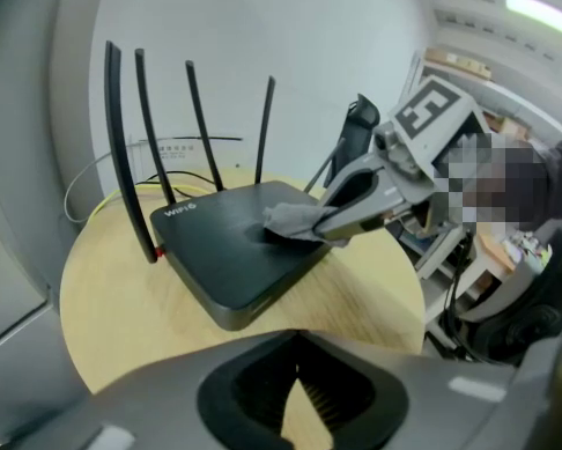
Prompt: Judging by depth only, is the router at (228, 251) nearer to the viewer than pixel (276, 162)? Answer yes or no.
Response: Yes.

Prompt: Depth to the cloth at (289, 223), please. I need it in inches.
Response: From where the picture was taken, the cloth at (289, 223) is about 7.1 in away.

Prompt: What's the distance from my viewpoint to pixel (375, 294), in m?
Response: Pixel (375, 294) appears at a camera distance of 0.199 m.

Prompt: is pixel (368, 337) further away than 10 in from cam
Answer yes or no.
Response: No.

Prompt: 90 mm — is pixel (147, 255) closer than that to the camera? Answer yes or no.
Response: No.

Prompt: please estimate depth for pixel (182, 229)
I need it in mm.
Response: Pixel (182, 229) sits 170 mm from the camera.

